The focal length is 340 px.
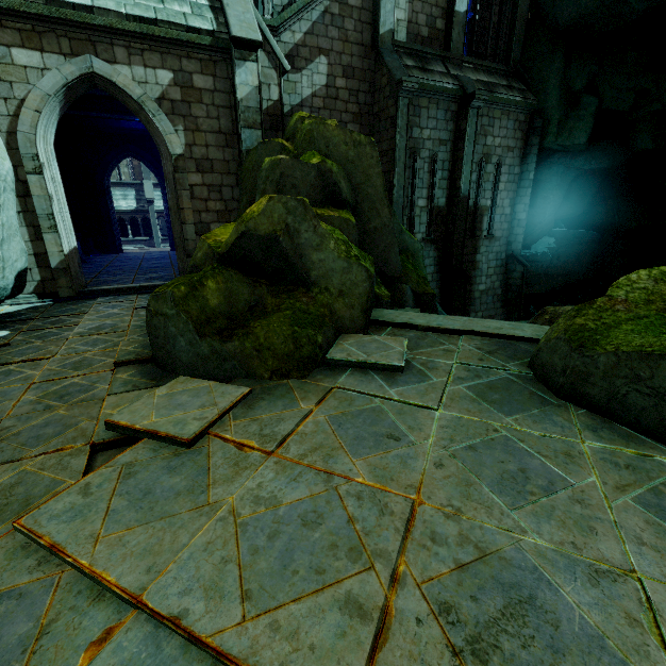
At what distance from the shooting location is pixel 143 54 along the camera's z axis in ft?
26.7

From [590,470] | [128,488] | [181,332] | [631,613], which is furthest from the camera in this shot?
[181,332]

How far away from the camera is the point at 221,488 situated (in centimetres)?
255

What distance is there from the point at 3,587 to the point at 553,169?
781 inches

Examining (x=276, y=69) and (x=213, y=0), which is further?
(x=276, y=69)

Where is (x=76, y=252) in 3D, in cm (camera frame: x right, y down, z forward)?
(-671, -209, 881)

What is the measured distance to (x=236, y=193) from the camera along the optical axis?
994cm

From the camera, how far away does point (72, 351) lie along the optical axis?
5.43 meters

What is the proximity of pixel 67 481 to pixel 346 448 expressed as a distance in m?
2.31

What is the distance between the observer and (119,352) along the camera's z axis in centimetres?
517

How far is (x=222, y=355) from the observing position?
4306 millimetres

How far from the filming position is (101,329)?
6.45m

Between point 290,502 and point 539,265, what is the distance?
67.9ft

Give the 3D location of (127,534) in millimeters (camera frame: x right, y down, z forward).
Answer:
(-1330, 1301, 2181)

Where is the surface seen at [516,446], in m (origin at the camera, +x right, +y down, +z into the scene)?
(1.62, 1.00, 3.02)

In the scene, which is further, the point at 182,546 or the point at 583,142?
the point at 583,142

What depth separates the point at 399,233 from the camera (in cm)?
1012

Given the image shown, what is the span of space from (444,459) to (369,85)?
13468 mm

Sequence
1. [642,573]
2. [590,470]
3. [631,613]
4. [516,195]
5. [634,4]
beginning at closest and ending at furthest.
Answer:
[631,613] → [642,573] → [590,470] → [634,4] → [516,195]

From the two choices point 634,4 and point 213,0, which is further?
point 634,4

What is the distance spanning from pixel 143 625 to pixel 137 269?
43.2 ft

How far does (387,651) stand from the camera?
1.60 metres

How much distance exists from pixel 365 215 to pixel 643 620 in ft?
26.1
